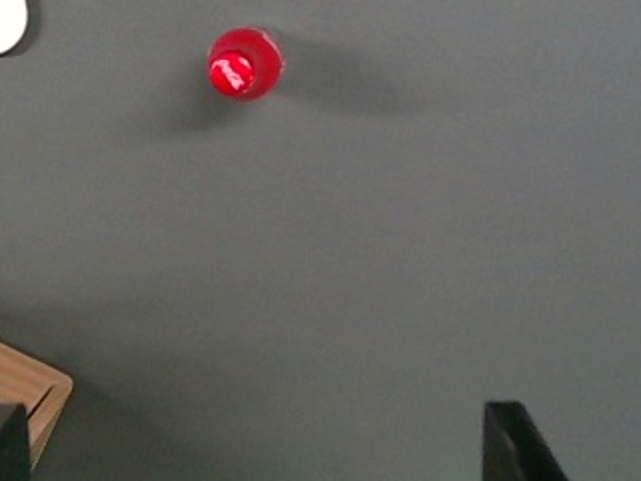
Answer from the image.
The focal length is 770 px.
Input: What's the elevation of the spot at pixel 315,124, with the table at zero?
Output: Approx. 0.0 inches
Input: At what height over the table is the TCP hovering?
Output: Approx. 20.6 inches
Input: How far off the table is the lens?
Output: Approx. 26.2 inches
